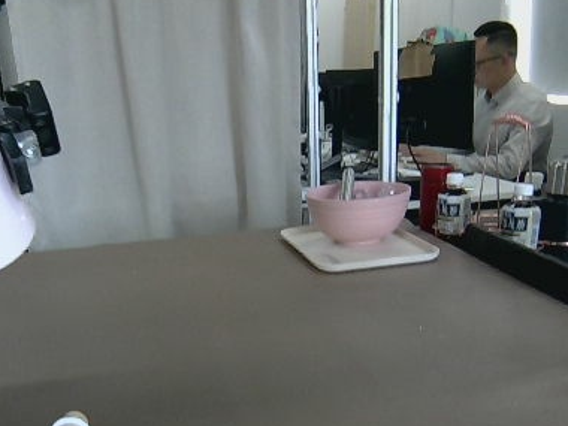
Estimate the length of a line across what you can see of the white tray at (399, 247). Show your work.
Physical size ≈ 25.4 cm
Edges: (293, 248), (436, 252)
Apparent size = √((436 - 293)² + (252 - 248)²) = 143 px
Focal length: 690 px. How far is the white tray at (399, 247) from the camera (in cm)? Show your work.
Distance from the camera = focal length · physical size / apparent size = 690 · 25.4 / 143 = 122.6 cm
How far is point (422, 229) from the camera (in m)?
1.407
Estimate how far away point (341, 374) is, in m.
0.784
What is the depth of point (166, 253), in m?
1.361
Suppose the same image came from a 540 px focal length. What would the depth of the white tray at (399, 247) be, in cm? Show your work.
Distance from the camera = focal length · physical size / apparent size = 540 · 25.4 / 143 = 95.9 cm
